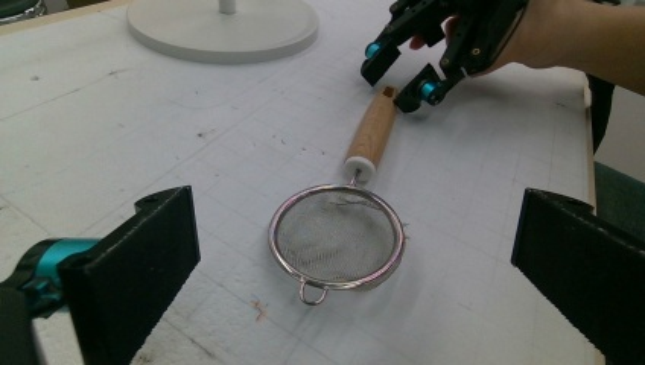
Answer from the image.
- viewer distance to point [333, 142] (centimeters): 25.0
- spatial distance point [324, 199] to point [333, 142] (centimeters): 5.9
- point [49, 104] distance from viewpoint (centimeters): 24.2
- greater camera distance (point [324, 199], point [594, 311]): point [324, 199]
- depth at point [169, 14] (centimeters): 35.5
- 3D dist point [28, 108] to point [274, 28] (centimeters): 23.5
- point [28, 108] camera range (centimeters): 23.6
